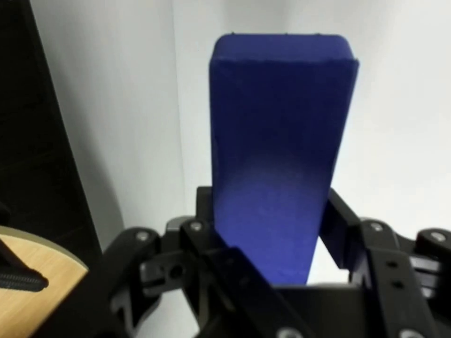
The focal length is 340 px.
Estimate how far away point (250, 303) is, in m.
0.08
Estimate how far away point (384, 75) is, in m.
0.26
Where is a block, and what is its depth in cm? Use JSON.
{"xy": [273, 140], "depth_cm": 13.5}
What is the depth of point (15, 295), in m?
0.68
